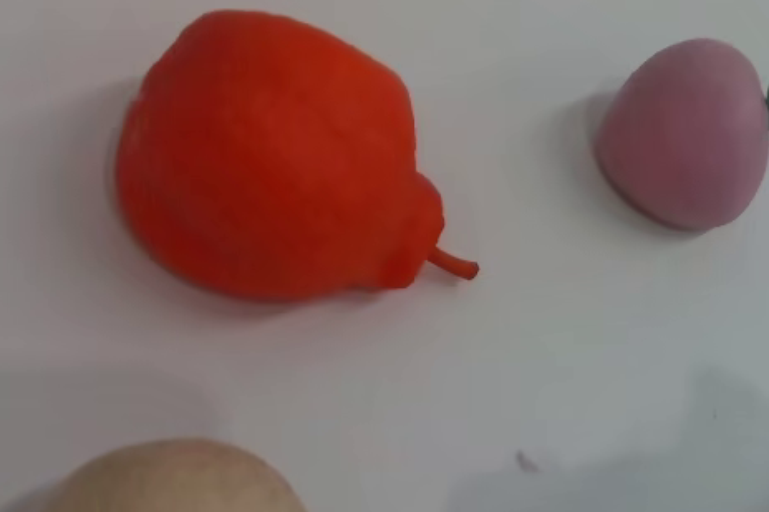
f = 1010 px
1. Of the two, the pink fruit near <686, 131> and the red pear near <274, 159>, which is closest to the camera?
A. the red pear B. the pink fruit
A
